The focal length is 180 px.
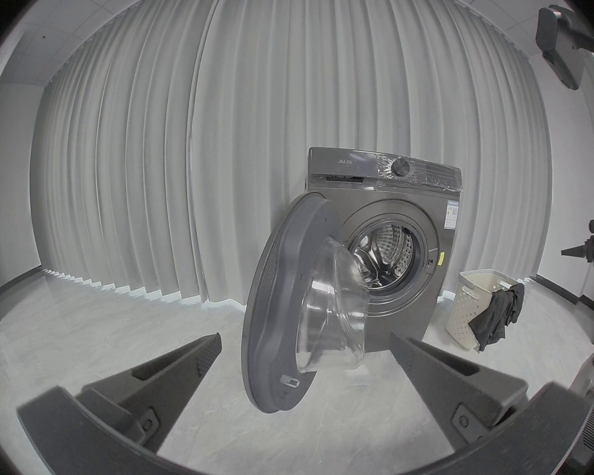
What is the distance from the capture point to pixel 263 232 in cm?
100.8

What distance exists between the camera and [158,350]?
0.668 metres

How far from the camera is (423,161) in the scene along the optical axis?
522mm

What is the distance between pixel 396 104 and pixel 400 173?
2.366 ft

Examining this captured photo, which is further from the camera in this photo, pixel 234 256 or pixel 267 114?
pixel 234 256

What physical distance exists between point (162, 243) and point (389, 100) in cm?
169.2

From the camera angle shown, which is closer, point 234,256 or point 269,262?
point 269,262

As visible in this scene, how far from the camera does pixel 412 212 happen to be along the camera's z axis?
565mm

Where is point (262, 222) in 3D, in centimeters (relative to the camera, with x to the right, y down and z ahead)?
(-19.2, -8.2, 99.6)

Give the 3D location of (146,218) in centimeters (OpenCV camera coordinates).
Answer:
(-103.9, -13.9, 102.0)

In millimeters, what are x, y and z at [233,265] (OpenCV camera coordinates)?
(-387, 170, 1051)

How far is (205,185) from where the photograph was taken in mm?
954

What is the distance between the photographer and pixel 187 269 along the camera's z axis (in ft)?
3.532

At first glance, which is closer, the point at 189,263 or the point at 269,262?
the point at 269,262

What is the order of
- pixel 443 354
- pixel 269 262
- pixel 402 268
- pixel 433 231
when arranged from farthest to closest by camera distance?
pixel 402 268 > pixel 433 231 > pixel 269 262 > pixel 443 354

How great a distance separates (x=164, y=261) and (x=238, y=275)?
57.5 cm

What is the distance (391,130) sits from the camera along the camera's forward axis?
0.891 m

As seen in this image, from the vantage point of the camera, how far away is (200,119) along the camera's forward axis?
84.8cm

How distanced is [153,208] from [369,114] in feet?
4.786

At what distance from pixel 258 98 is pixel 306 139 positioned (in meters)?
0.347

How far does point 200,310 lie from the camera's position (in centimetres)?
104.6

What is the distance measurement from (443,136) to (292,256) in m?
1.271

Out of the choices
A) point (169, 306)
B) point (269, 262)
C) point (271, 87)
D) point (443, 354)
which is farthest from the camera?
point (169, 306)
